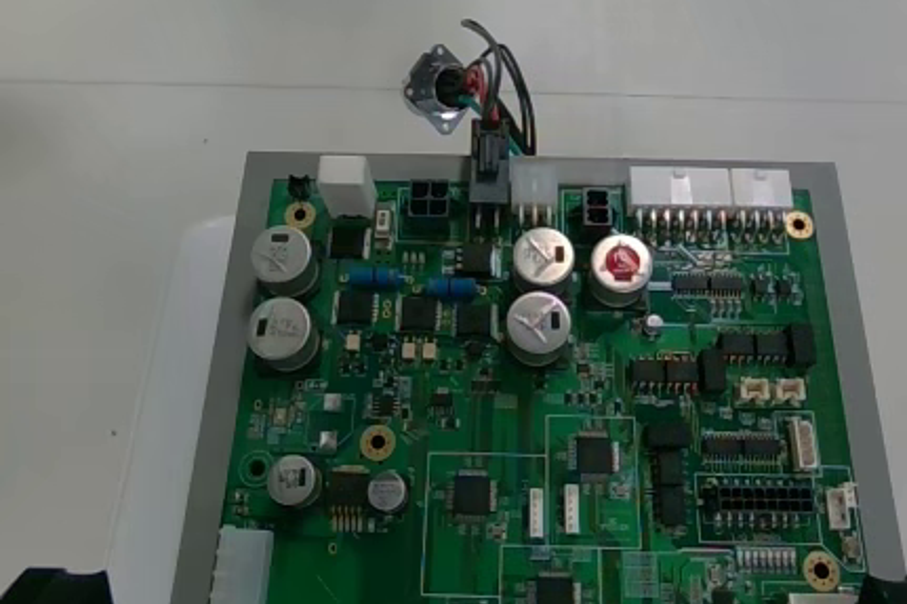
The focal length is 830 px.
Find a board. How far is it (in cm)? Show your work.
Position in the image: (619, 506)
Opposite edges: (236, 428), (846, 444)
Apparent size = √((846 − 236)² + (444 − 428)²) = 610 px
Real size ≈ 17.3 cm
Depth = focal length × real size / apparent size = 830 × 17.3 / 610 = 23.5 cm
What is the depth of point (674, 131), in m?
0.44
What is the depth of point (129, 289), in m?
0.40
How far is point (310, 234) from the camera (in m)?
0.26
